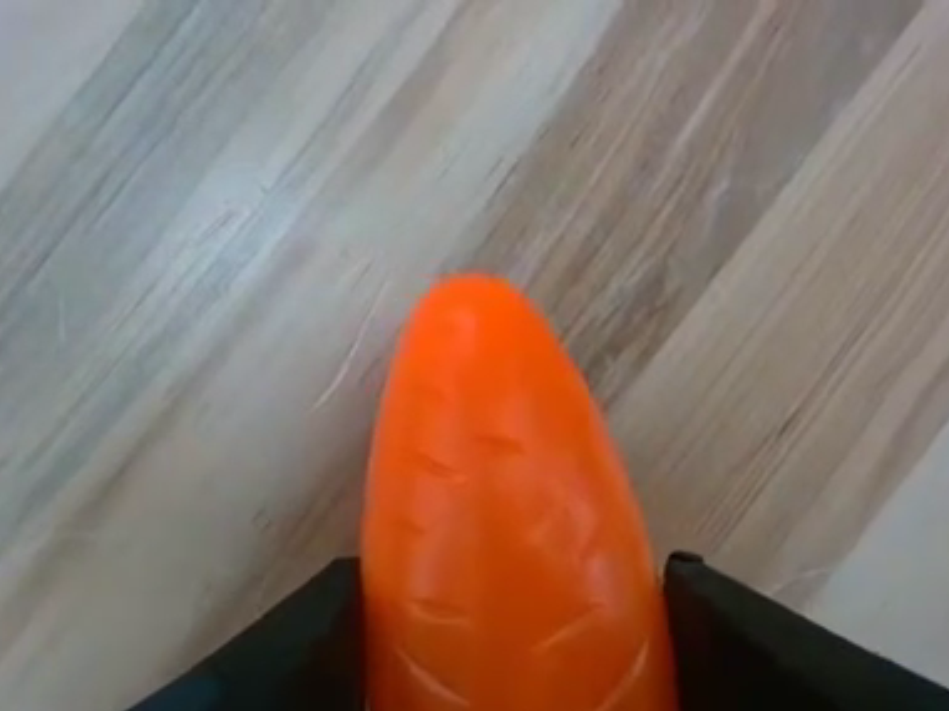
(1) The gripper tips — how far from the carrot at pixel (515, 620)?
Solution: Around 2.2 cm, I'd say.
